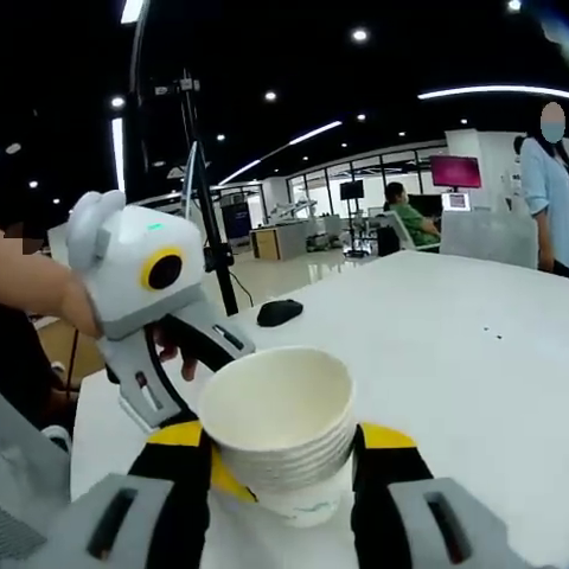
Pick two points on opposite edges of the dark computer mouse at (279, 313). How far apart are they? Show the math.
Physical size ~ 8.5 cm
Endpoints: (259, 313), (300, 313)
Apparent size = 300 - 259 = 41 px
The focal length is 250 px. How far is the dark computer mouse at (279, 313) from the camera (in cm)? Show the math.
Depth = focal length * physical size / apparent size = 250 * 8.5 / 41 = 51.8 cm
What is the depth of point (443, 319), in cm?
38.6
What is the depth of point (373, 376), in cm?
29.4
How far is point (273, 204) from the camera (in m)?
5.456
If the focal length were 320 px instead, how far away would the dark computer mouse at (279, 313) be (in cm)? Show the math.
Depth = focal length * physical size / apparent size = 320 * 8.5 / 41 = 66.3 cm
